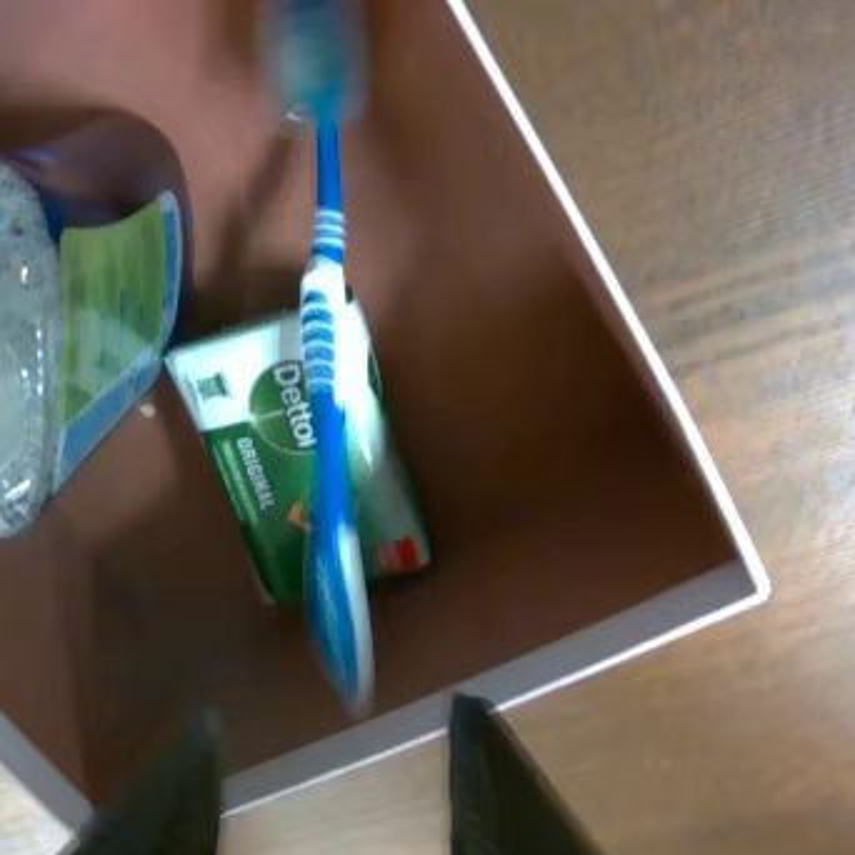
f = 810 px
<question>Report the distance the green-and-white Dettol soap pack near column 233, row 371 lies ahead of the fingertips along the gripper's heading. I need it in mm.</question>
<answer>146 millimetres</answer>
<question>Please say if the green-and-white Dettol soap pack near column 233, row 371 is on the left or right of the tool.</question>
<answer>left</answer>
